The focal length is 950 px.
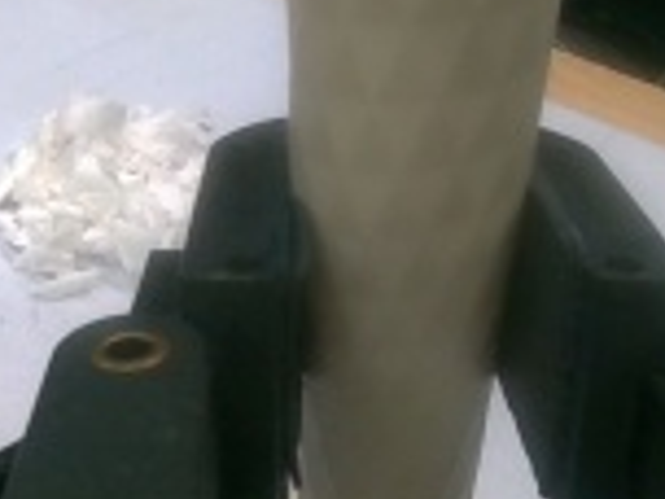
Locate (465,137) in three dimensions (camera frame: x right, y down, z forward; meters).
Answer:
(0.011, -0.009, 0.080)

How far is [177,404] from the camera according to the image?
6.7cm

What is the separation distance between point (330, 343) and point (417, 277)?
0.043 ft

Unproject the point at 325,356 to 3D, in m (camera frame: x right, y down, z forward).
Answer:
(-0.001, 0.011, 0.098)

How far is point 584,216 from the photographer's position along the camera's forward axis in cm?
8.5

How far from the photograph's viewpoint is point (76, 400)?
0.066m

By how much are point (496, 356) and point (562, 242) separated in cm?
2.2

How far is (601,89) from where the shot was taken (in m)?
0.537

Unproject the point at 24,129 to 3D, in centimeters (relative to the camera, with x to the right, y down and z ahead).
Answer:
(-13.9, -5.4, 42.4)

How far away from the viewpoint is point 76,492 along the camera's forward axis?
0.192 feet

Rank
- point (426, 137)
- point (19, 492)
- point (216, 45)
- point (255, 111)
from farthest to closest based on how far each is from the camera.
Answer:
point (216, 45) > point (255, 111) > point (426, 137) > point (19, 492)

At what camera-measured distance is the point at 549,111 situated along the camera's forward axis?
1.602 ft

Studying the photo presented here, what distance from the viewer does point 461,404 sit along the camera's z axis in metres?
0.102

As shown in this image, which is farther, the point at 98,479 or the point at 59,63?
the point at 59,63

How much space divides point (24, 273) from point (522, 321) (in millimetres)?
293

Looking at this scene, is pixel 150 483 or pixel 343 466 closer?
pixel 150 483

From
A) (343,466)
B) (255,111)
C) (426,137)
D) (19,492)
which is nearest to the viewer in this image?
(19,492)

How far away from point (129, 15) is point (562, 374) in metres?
0.480

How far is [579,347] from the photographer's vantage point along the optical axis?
0.079 meters

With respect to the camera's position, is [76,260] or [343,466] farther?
[76,260]

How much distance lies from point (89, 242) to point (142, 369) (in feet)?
0.970

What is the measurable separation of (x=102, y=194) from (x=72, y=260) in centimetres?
2.7

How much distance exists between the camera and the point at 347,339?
0.311ft
